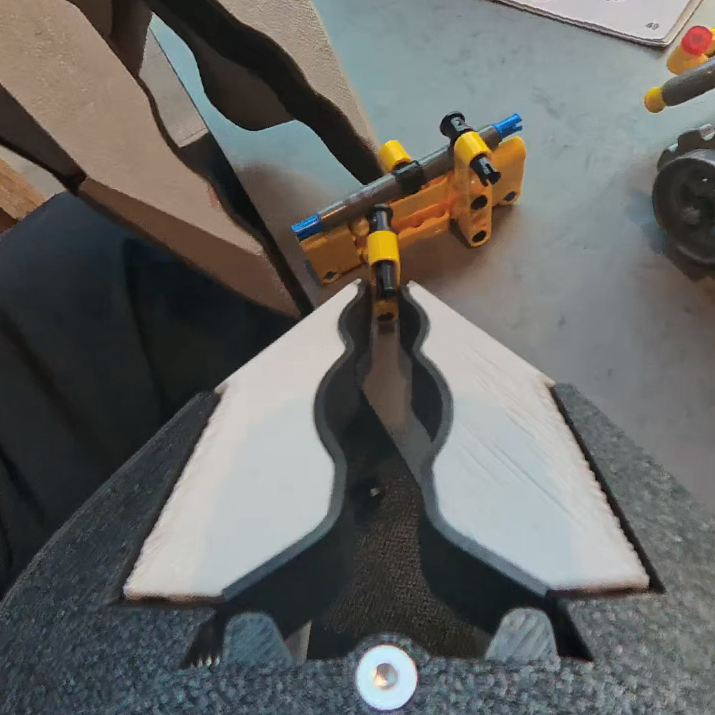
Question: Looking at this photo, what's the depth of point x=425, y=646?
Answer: 14.8 centimeters

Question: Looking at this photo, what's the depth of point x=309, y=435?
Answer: 8.7 centimeters

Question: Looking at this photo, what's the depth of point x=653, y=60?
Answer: 17.9 centimeters

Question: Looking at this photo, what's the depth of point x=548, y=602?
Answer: 6.2 centimeters

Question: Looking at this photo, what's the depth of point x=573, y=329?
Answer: 14.9 centimeters

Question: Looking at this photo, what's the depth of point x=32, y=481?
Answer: 28.9 centimeters

